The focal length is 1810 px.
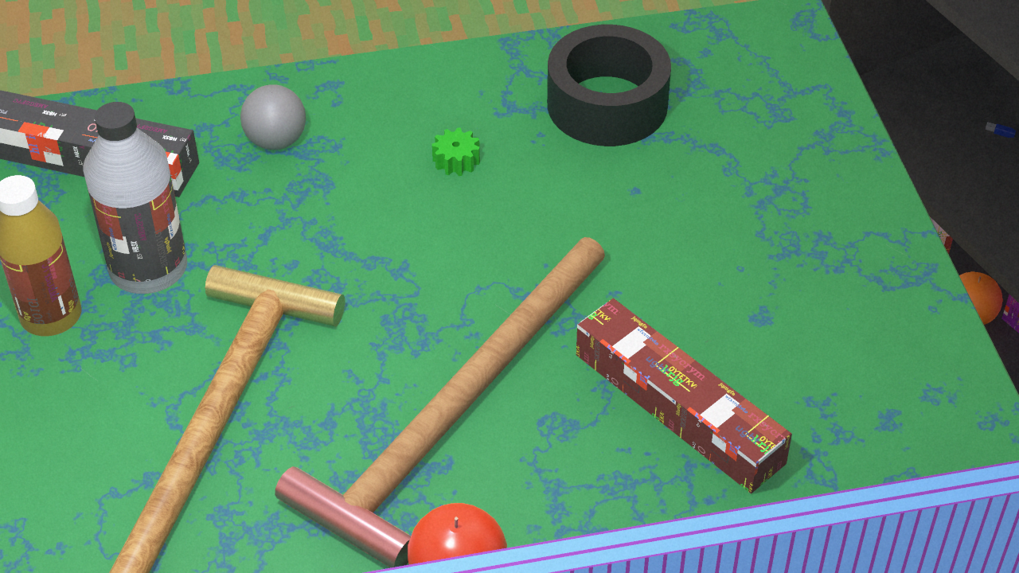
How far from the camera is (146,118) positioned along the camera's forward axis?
1.615 meters

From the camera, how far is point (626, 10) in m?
2.987

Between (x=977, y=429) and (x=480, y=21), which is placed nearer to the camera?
(x=977, y=429)

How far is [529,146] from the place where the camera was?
5.214 ft

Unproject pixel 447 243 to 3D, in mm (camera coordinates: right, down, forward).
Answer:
(-52, -36, 1510)

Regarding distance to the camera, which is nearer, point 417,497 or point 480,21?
point 417,497

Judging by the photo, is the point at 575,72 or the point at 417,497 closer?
the point at 417,497

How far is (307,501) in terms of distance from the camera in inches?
51.48

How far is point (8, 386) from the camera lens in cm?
140.9

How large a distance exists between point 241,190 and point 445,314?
22.8 centimetres

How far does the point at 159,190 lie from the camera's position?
1.406 meters

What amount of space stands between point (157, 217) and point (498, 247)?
283 mm

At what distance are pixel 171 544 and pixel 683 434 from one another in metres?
0.389

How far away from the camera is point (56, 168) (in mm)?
1566

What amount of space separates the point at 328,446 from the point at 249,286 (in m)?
0.160

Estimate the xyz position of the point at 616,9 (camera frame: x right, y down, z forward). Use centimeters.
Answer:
(17.7, -45.8, 298.8)

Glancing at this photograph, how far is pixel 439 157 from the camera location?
1.559 m
